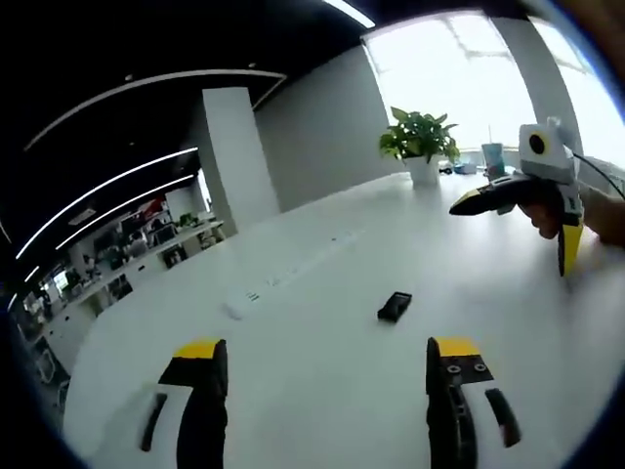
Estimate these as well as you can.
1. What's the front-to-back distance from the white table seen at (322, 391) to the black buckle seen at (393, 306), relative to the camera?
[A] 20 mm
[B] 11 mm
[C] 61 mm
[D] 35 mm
C
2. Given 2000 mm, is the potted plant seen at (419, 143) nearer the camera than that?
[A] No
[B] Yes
B
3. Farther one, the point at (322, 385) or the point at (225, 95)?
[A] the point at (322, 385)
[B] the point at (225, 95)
B
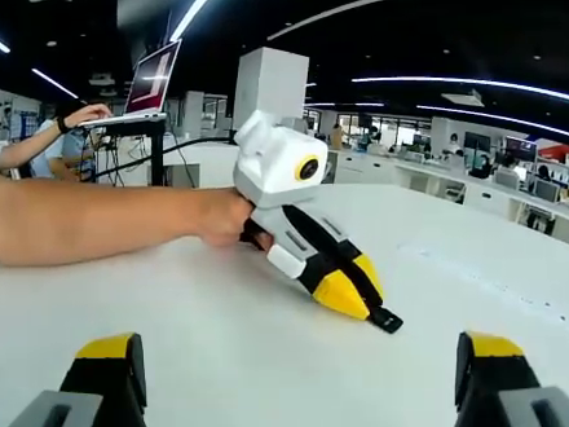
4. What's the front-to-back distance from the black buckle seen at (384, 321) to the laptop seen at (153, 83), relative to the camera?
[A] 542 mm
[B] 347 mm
A
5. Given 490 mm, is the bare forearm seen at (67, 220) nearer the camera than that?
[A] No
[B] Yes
B
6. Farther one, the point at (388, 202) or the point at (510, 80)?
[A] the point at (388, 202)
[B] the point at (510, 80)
B
